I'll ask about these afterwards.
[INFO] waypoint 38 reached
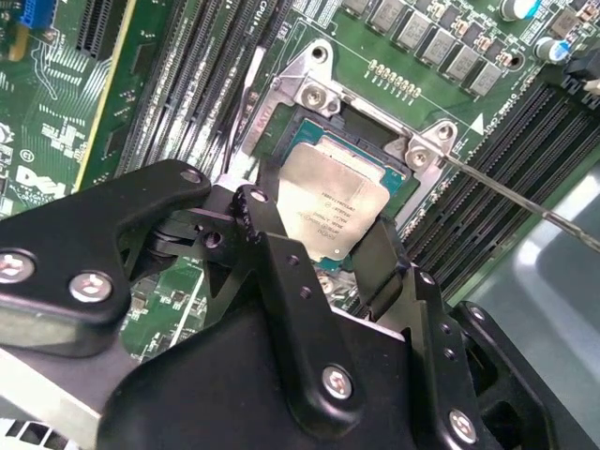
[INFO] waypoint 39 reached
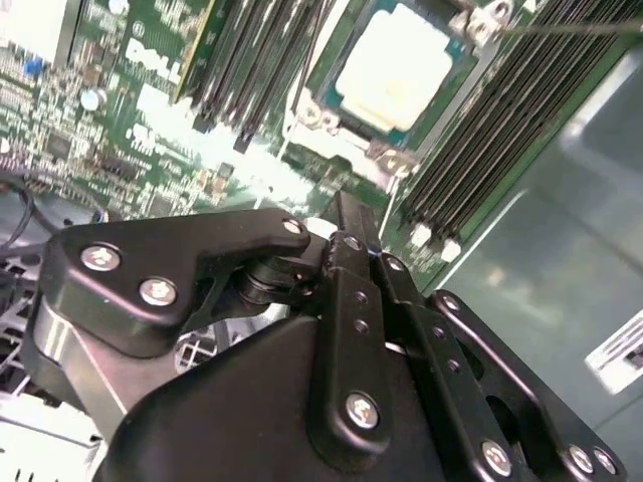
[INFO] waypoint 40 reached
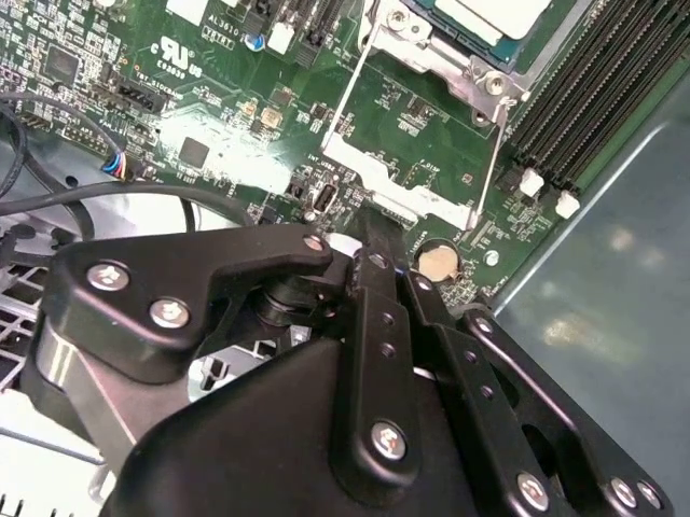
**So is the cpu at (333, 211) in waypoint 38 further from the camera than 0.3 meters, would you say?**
No.

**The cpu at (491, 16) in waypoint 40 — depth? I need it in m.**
0.158 meters.

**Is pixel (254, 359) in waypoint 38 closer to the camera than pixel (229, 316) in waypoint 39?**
Yes.

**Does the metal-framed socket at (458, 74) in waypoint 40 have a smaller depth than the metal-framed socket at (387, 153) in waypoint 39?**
Yes.

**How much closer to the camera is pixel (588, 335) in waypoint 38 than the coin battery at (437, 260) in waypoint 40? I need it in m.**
0.079 meters.

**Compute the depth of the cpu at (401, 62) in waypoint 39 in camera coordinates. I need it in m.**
0.182 meters.

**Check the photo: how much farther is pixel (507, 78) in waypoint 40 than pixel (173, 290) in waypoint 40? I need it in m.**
0.093 meters.

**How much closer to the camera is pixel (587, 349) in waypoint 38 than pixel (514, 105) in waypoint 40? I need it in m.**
0.050 meters.

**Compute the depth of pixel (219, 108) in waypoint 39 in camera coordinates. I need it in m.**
0.194 meters.

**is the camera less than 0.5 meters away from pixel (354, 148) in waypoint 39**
Yes.

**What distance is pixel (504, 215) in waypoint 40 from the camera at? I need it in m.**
0.204 meters.

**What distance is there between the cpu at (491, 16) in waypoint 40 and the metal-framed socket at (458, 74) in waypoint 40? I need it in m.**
0.022 meters.

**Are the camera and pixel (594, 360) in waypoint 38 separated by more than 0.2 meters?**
No.

